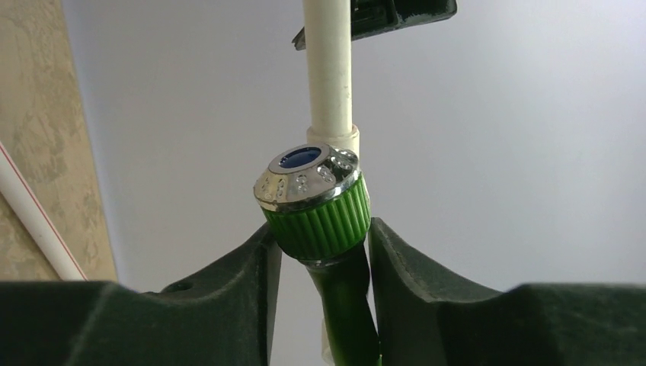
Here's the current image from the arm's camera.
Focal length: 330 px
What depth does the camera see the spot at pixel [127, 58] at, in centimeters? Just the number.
59.8

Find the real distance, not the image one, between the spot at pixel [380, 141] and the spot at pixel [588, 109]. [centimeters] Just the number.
42.8

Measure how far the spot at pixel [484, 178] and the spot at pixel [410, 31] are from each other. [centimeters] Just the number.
32.3

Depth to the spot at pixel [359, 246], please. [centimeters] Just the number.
12.3

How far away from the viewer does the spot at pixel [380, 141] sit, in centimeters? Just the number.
65.2

